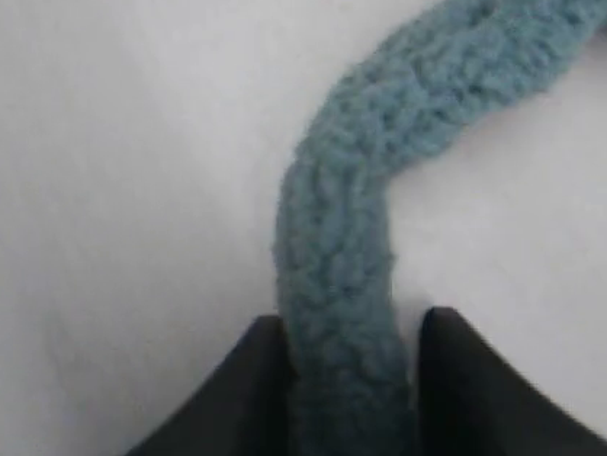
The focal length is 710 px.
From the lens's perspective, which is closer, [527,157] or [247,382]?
[247,382]

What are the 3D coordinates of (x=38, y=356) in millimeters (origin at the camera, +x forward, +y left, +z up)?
(129, 46, -22)

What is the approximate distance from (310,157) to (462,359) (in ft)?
0.142

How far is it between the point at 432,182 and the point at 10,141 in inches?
3.06

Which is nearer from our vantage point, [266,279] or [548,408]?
[548,408]

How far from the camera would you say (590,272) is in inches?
5.31

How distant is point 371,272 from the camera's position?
11.6 centimetres

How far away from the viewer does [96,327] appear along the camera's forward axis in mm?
130

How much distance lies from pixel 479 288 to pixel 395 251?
0.017 metres

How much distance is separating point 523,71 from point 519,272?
38mm

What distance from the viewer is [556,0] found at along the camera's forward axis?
11.9 cm

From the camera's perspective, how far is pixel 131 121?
5.25 inches

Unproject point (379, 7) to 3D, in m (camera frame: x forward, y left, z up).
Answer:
(0.137, -0.015, 0.043)

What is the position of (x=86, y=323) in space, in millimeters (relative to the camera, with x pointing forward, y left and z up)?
(130, 39, -17)

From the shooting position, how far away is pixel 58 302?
0.427ft

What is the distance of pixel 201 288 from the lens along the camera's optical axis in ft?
0.430

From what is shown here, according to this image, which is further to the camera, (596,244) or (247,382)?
(596,244)

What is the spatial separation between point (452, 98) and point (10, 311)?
0.085 m

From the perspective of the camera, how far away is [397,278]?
0.133 m

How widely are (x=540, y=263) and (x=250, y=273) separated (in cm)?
5.5

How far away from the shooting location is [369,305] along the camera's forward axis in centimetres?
11.6
